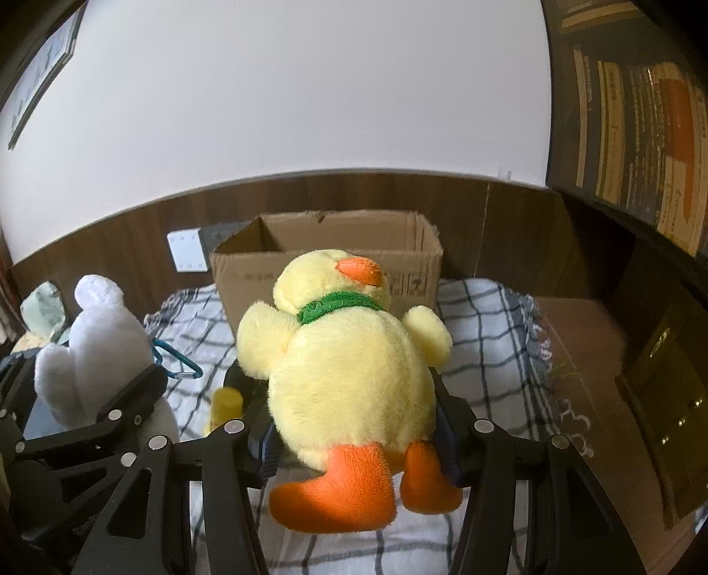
Q1. Is the yellow duck located at [349, 367] in excess of 50 millimeters from the lens? Format: JSON
A1. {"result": true}

Q2. What depth does the camera see the checked blanket located at [486, 319] at in millimetres? Format: JSON
A2. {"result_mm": 372}

Q3. From the camera's point of view, which is nearer: pixel [410, 430] or pixel [246, 305]? Format: JSON
A3. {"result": "pixel [410, 430]"}

Q4. What depth does the camera see pixel [289, 348] at in millimetres? Format: JSON
A4. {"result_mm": 93}

Q5. Depth check: is pixel [300, 165] in front of pixel [265, 310] from the camera's point of view? Format: JSON
A5. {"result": false}

